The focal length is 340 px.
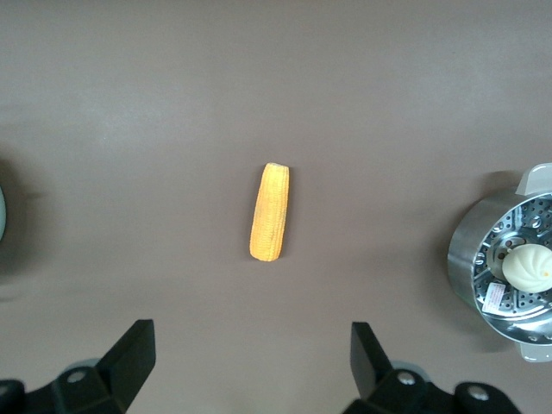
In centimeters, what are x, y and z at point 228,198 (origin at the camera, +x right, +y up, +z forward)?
(-8.0, 1.6, 54.6)

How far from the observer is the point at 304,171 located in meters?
0.54

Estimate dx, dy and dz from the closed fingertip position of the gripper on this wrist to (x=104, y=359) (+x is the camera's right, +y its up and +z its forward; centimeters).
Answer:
(-5.0, 0.7, -4.7)

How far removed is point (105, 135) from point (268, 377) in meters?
0.50

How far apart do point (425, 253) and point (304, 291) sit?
0.701 feet

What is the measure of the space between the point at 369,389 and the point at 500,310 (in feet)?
1.64

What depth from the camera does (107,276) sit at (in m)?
0.57

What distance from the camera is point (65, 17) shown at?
1.631 ft

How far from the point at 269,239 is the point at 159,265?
20.0 centimetres

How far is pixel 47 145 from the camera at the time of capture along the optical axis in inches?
21.04

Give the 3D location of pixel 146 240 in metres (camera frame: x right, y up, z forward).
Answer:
(-0.222, -0.054, 0.559)

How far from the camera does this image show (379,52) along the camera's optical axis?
0.50m

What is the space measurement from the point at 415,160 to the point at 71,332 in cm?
66.1

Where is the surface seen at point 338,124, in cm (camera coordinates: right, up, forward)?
(9.4, 13.1, 52.0)

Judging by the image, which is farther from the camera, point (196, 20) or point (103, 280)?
point (103, 280)

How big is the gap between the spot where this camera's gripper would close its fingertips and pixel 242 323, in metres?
0.45

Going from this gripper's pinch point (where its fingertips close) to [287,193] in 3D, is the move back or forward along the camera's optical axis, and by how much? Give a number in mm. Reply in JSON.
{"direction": "forward", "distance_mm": 356}

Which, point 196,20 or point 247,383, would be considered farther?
point 247,383

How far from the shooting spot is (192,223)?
554 mm

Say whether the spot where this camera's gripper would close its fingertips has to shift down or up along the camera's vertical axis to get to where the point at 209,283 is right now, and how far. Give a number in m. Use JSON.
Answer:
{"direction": "down", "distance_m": 0.069}

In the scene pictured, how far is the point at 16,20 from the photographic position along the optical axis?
1.639 ft

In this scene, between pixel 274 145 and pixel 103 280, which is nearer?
pixel 274 145

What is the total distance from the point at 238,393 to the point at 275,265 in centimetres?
25.5

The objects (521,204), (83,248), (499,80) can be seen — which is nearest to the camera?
(521,204)

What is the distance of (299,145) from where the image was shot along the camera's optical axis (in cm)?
52.9

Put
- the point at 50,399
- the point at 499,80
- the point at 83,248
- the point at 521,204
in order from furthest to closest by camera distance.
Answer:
the point at 83,248 → the point at 499,80 → the point at 521,204 → the point at 50,399

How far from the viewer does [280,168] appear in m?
0.51
